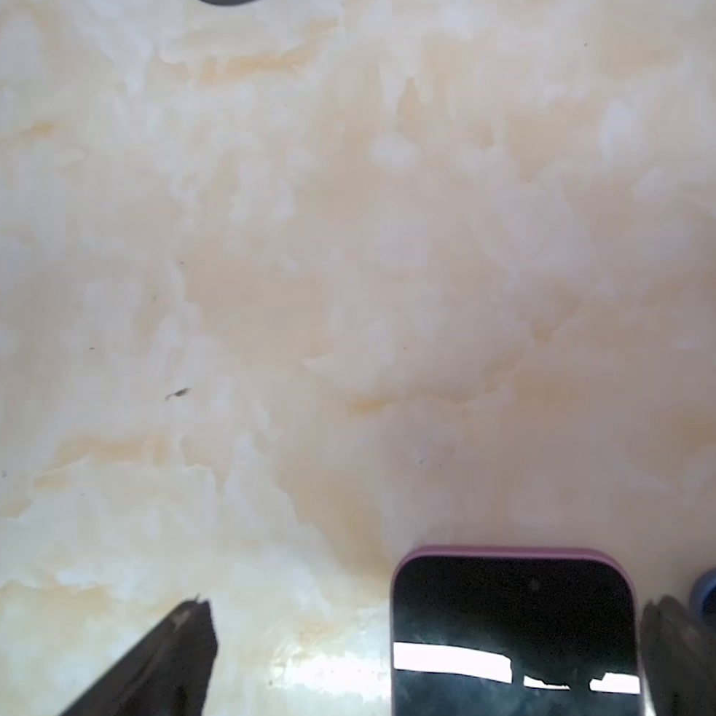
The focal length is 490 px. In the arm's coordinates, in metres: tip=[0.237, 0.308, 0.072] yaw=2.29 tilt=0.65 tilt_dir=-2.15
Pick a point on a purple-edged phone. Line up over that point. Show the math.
Purple-edged phone: pixel (516, 670)
Spot straight below the gripper: (455, 556)
Offset right in the picture: about 0.018 m
Offset up in the picture: about -0.030 m
Picture right, in the arm's axes = (cos(yaw), sin(yaw)) = (cos(2.29), sin(2.29)) = (-0.659, 0.752)
Picture up, in the arm's axes = (-sin(yaw), cos(yaw)) = (-0.752, -0.659)
Move = offset right * picture right + offset up * picture up = 0.018 * (-0.659, 0.752) + (-0.030) * (-0.752, -0.659) = (0.011, 0.033) m
Target = tip + move = (0.237, 0.308) + (0.011, 0.033) = (0.248, 0.341) m
Length of the move = sqrt(0.011^2 + 0.033^2) = 0.035 m
Lined up before moving (within 0.02 m)? 0.035 >= 0.02, so no
